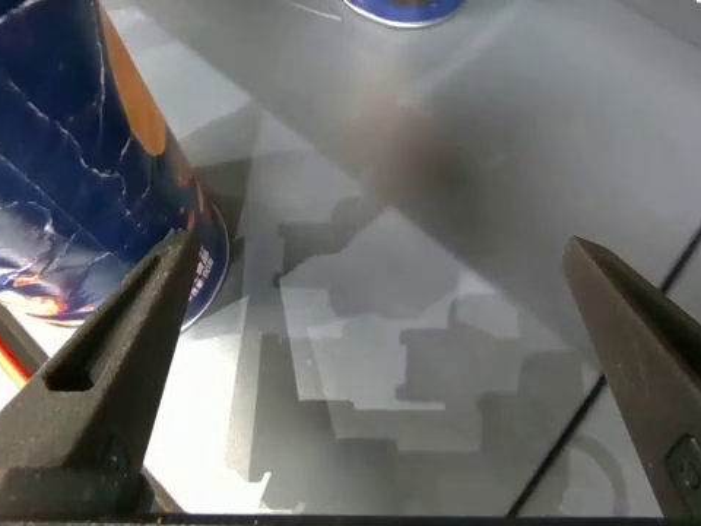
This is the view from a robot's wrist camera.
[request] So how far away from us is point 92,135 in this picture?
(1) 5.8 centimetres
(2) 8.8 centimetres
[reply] 2
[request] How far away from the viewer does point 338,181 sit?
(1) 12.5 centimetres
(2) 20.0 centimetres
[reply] 2
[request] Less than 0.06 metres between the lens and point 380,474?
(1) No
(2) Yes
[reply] 1
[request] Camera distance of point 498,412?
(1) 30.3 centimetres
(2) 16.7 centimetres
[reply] 2
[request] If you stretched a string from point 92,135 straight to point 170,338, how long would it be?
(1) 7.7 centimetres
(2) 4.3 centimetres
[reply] 2
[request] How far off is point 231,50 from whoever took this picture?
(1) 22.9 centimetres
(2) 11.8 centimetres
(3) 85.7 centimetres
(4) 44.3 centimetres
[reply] 1
